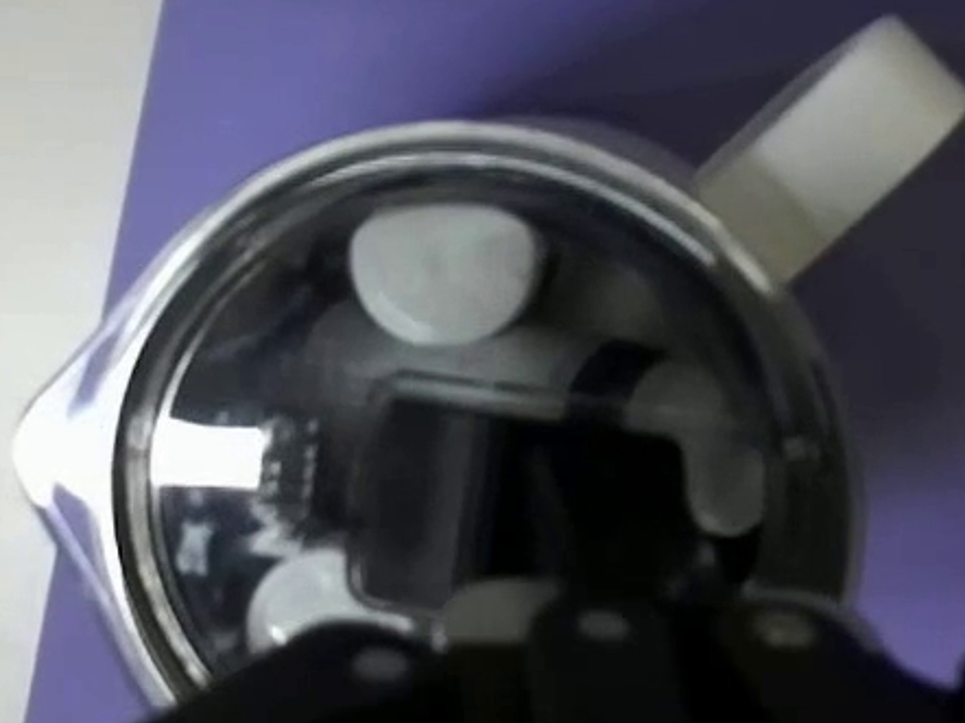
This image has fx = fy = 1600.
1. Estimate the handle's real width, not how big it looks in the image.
0.017 metres
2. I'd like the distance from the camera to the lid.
0.189 metres
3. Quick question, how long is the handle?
0.030 metres
